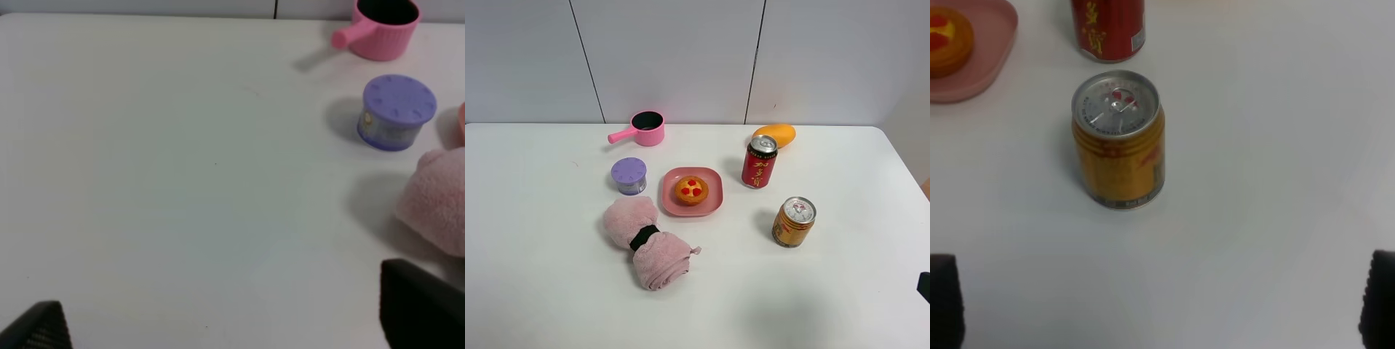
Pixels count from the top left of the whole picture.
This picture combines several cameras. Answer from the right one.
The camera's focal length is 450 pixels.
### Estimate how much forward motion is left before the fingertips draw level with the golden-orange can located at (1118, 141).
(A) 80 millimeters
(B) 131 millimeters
(B) 131 millimeters

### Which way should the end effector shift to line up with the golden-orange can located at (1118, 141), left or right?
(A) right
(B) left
(B) left

